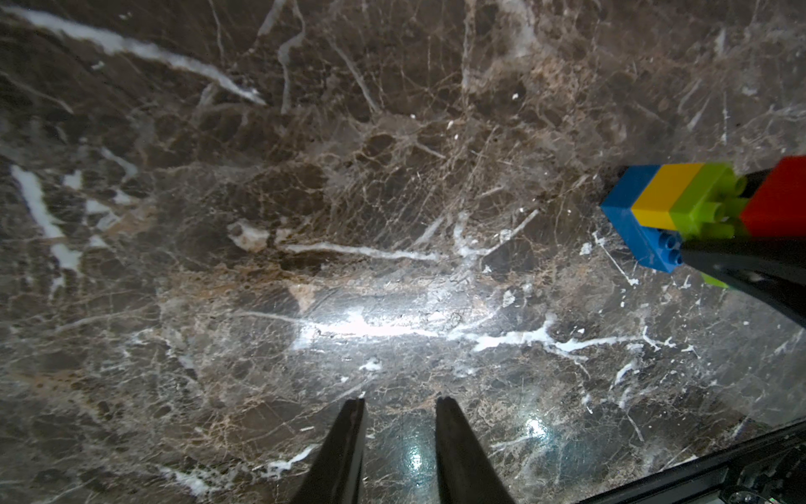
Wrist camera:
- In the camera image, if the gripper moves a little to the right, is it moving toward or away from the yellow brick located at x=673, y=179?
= toward
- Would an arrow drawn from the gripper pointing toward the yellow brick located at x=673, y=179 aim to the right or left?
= right
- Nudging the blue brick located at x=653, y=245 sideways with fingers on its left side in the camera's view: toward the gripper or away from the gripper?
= away from the gripper
